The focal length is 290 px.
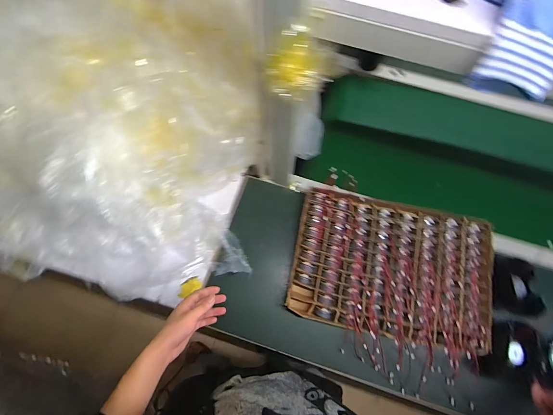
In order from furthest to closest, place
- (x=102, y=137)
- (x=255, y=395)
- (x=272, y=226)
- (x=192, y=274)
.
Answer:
1. (x=272, y=226)
2. (x=192, y=274)
3. (x=102, y=137)
4. (x=255, y=395)

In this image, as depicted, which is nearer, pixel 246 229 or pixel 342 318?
pixel 342 318

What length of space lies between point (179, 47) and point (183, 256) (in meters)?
0.523

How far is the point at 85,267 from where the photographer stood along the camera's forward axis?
71.1 centimetres

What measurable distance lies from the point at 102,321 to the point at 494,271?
1694 millimetres

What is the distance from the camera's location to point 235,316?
92.0cm

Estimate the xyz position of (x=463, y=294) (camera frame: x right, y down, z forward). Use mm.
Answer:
(429, 200, 673)

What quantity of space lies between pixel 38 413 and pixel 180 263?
95.4cm

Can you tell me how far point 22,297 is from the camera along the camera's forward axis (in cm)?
145.0

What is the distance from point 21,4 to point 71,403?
1.393 metres

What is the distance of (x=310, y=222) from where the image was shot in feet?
2.400

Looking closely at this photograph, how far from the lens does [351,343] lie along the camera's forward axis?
2.268 ft

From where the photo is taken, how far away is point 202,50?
0.749 meters

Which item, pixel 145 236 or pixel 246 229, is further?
pixel 246 229

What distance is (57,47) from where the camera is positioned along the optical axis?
65.2 cm

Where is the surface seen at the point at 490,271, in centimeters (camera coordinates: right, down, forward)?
(49.9, 14.9, 68.2)

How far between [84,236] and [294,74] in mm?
626

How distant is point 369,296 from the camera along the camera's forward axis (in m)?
0.677

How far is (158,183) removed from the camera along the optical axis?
0.655 metres

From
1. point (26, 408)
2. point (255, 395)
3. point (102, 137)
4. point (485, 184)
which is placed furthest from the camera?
point (485, 184)

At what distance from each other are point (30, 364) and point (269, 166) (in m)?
1.271

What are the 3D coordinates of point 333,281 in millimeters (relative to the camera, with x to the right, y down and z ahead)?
(135, 176, 692)
